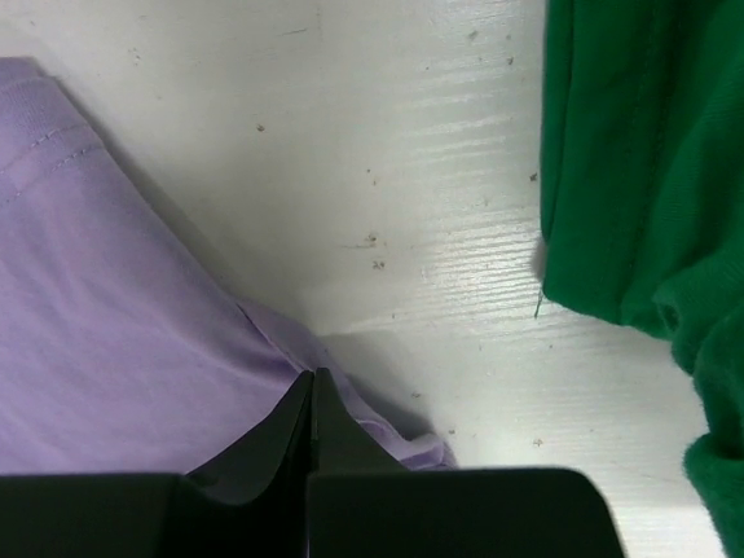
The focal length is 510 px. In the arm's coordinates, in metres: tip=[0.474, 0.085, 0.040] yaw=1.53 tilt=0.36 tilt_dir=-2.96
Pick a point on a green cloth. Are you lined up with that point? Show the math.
Green cloth: at (642, 167)
Going straight down, the gripper lands at: (319, 358)
Offset right in the image: about 0.078 m
Offset up in the image: about 0.061 m
Image right, in the arm's axes = (cos(yaw), sin(yaw)) = (cos(1.53), sin(1.53)) = (0.041, 0.999)
Image up, in the arm's axes = (-sin(yaw), cos(yaw)) = (-0.999, 0.041)
Move = offset right * image right + offset up * image up = 0.078 * (0.041, 0.999) + 0.061 * (-0.999, 0.041) = (-0.058, 0.080) m
Target = tip + move = (0.474, 0.085) + (-0.058, 0.080) = (0.416, 0.165) m
Length of the move = sqrt((-0.058)^2 + 0.080^2) = 0.099 m
Lined up (within 0.02 m)? 0.099 >= 0.02, so no
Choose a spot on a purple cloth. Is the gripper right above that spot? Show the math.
Purple cloth: at (80, 348)
Going straight down, the gripper lands at: (319, 358)
Offset right in the image: about -0.074 m
Offset up in the image: about 0.003 m
Image right, in the arm's axes = (cos(yaw), sin(yaw)) = (cos(1.53), sin(1.53)) = (0.041, 0.999)
Image up, in the arm's axes = (-sin(yaw), cos(yaw)) = (-0.999, 0.041)
Move = offset right * image right + offset up * image up = -0.074 * (0.041, 0.999) + 0.003 * (-0.999, 0.041) = (-0.006, -0.074) m
Target = tip + move = (0.474, 0.085) + (-0.006, -0.074) = (0.468, 0.011) m
Length of the move = sqrt((-0.006)^2 + (-0.074)^2) = 0.074 m
Lined up (within 0.02 m)? 0.074 >= 0.02, so no
